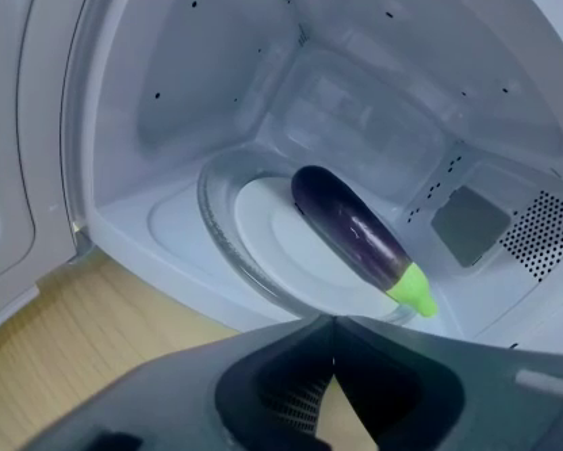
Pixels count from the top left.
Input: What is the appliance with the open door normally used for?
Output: It is a microwave, normally used for heating or cooking food.
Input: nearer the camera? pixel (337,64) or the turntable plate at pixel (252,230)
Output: The turntable plate at pixel (252,230).
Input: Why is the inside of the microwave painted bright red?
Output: It isn't red; it's white or pale grey.
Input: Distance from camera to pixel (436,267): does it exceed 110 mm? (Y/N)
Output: Y.
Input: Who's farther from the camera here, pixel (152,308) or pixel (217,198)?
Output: Pixel (217,198).
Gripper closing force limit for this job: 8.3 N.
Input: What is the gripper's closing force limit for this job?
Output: The gripper's closing force limit is 8.3 N.
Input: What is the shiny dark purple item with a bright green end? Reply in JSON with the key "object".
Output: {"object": "eggplant"}
